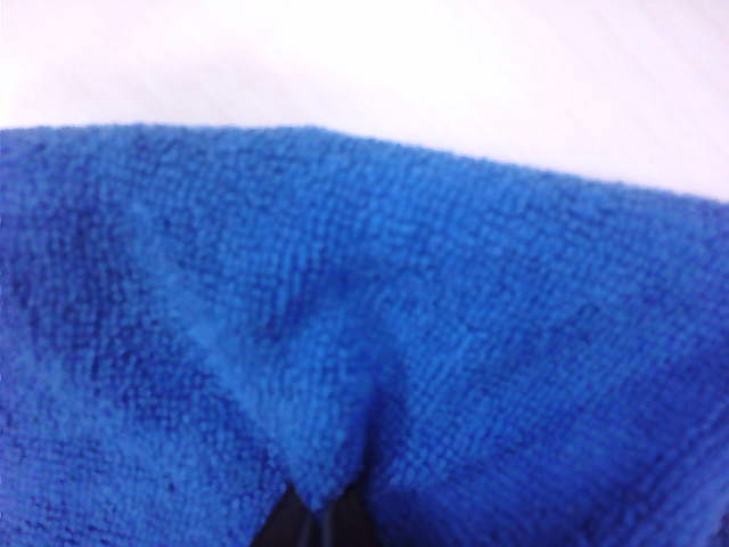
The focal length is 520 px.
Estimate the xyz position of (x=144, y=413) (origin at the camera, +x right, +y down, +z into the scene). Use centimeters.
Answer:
(-4.3, 2.7, 10.0)

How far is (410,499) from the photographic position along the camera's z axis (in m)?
0.089

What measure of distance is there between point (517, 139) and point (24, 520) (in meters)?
0.129

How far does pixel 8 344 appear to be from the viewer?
0.097 meters

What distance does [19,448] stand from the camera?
4.06 inches

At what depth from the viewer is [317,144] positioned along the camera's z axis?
0.276 feet

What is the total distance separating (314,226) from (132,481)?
2.59 inches

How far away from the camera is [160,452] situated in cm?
10.1

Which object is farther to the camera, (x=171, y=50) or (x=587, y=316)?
(x=171, y=50)

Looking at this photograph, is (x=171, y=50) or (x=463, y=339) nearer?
(x=463, y=339)

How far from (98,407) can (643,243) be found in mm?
102

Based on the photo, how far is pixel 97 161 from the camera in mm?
88

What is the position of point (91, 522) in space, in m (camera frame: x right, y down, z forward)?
(-0.058, 0.052, 0.107)

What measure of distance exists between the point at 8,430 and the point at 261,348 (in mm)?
56

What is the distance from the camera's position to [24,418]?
101mm

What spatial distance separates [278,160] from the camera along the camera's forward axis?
8.4 cm

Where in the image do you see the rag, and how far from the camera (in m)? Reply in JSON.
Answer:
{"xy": [366, 331], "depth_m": 0.090}
